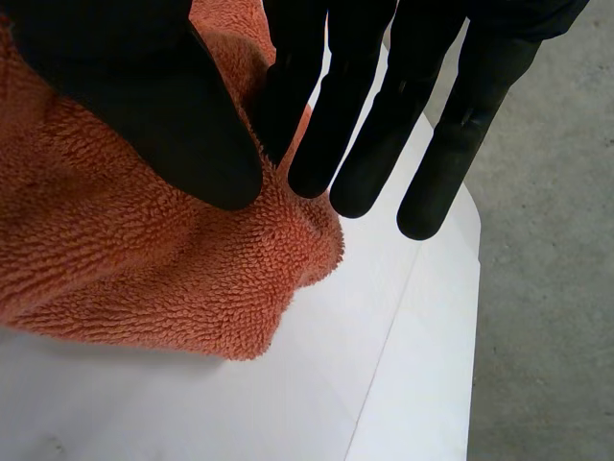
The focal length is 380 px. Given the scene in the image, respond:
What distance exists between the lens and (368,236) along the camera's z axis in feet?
1.051

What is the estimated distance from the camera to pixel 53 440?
11.9cm

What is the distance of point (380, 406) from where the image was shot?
247mm

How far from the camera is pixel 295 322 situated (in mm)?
219

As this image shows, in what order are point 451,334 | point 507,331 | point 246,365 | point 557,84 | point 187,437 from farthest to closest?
point 507,331 > point 557,84 > point 451,334 > point 246,365 > point 187,437

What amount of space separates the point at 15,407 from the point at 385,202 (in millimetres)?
316

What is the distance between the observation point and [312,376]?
0.697ft

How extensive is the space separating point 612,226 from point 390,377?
563 mm

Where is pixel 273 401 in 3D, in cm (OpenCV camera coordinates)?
(-1.5, 8.7, 18.7)

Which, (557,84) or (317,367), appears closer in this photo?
(317,367)

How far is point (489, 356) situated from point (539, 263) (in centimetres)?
26.0

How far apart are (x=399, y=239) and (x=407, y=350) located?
108mm

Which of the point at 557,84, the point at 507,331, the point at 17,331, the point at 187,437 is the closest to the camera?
the point at 17,331

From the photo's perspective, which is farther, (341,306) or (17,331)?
(341,306)

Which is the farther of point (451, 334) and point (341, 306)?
point (451, 334)

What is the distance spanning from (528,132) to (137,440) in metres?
0.660

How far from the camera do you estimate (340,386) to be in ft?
0.743

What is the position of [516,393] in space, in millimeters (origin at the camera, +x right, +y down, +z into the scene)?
(476, 371, 837)

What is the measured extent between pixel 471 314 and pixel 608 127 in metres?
0.373

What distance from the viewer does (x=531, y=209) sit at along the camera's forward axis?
2.121 feet

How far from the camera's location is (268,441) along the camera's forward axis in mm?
176

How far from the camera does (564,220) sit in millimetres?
632

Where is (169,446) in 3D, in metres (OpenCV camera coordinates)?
(-0.051, 0.084, 0.143)
